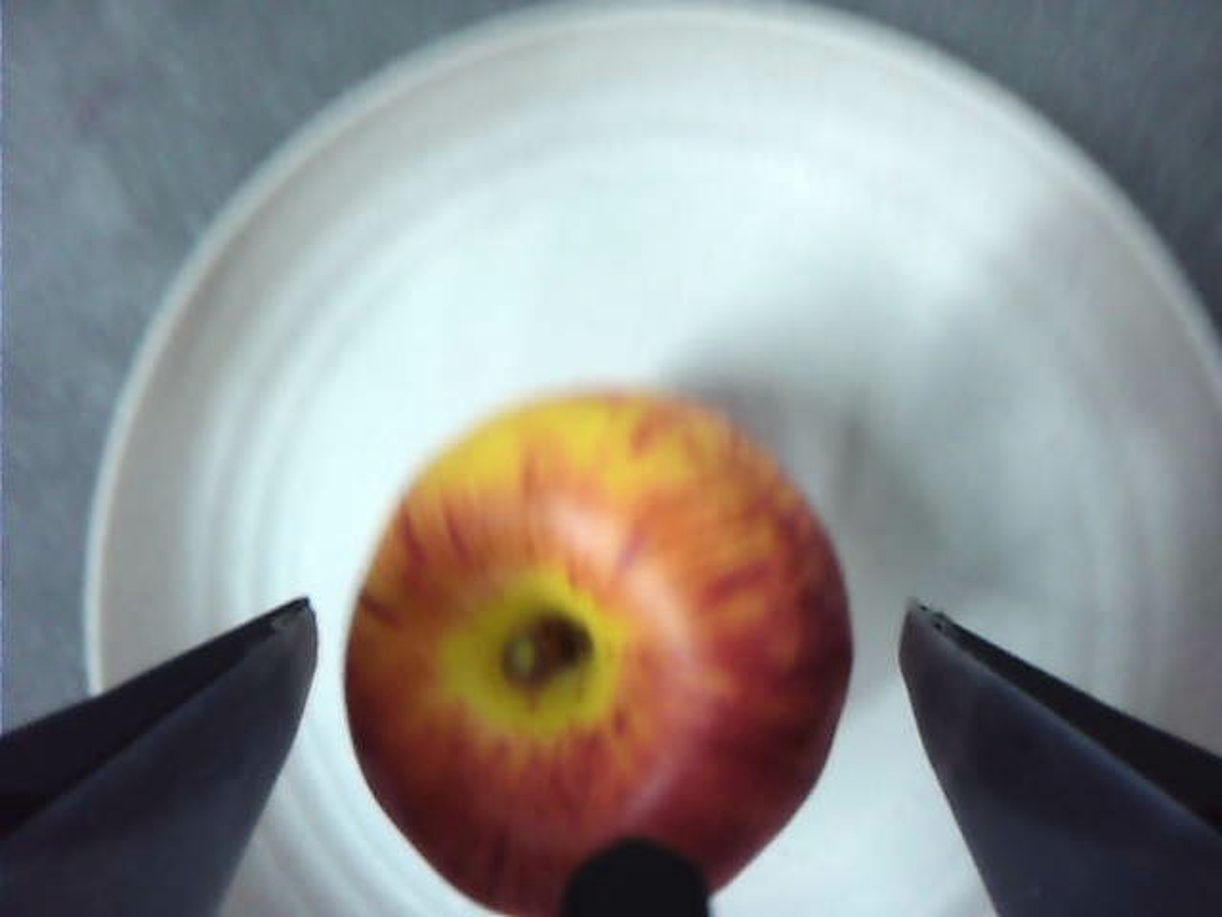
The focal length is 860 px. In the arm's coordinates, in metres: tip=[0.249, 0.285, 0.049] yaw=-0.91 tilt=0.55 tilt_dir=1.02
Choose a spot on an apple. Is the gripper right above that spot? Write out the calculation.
Apple: pixel (600, 640)
Going straight down, the gripper lands at: (625, 622)
Offset right in the image ≈ 0.003 m
Offset up in the image ≈ -0.001 m
Image right, in the arm's axes = (cos(yaw), sin(yaw)) = (cos(-0.91), sin(-0.91)) = (0.614, -0.790)
Image up, in the arm's axes = (-sin(yaw), cos(yaw)) = (0.790, 0.614)
Move = offset right * image right + offset up * image up = 0.003 * (0.614, -0.790) + (-0.001) * (0.790, 0.614) = (0.001, -0.003) m
Goal = tip + move = (0.249, 0.285) + (0.001, -0.003) = (0.250, 0.282) m
Length of the move = sqrt(0.001^2 + (-0.003)^2) = 0.003 m
Lined up (within 0.02 m)? 0.003 < 0.02, so yes
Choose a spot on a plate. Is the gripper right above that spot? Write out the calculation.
Plate: pixel (573, 230)
Going straight down, the gripper lands at: (625, 622)
Offset right in the image ≈ -0.016 m
Offset up in the image ≈ 0.073 m
Image right, in the arm's axes = (cos(yaw), sin(yaw)) = (cos(-0.91), sin(-0.91)) = (0.614, -0.790)
Image up, in the arm's axes = (-sin(yaw), cos(yaw)) = (0.790, 0.614)
Move = offset right * image right + offset up * image up = -0.016 * (0.614, -0.790) + 0.073 * (0.790, 0.614) = (0.048, 0.057) m
Goal = tip + move = (0.249, 0.285) + (0.048, 0.057) = (0.297, 0.342) m
Length of the move = sqrt(0.048^2 + 0.057^2) = 0.075 m
Lined up (within 0.02 m)? 0.075 >= 0.02, so no
